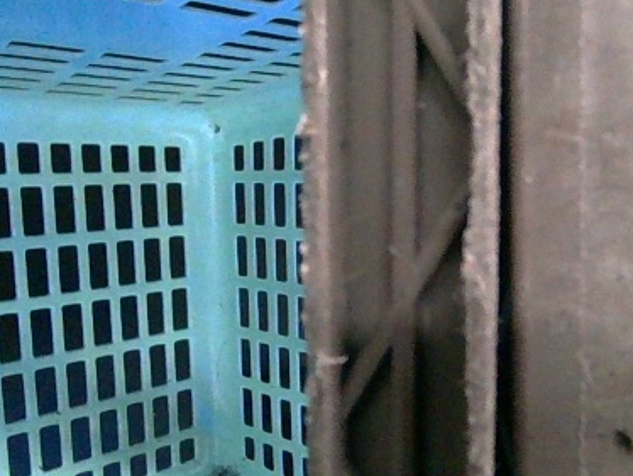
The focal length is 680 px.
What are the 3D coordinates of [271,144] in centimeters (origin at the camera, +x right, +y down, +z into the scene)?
(-2.0, -4.3, 32.0)

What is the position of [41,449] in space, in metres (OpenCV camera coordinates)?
(-0.123, 0.096, 0.318)

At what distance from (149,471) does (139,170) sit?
149mm

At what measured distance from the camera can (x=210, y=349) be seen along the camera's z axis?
1.197 ft

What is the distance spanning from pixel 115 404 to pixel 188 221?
0.096 metres

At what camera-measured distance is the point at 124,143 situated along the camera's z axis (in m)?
0.328

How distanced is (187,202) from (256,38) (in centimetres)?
15.3

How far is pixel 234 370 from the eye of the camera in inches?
14.16

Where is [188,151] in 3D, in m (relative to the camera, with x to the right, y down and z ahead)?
(-0.063, -0.043, 0.350)

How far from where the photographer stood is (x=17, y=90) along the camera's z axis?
27.4 cm

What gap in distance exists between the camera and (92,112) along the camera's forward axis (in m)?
0.313

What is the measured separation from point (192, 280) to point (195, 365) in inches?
1.76

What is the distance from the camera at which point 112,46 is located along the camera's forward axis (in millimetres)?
218

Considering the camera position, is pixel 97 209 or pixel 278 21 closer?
pixel 278 21

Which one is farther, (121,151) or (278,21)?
(121,151)

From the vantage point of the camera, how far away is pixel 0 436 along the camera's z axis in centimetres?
30.7

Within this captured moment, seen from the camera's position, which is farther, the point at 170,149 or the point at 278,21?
the point at 170,149

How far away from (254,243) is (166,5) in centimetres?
17.0

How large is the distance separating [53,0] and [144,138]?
161mm

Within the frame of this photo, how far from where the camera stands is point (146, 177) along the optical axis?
338 mm

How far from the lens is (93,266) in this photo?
328mm
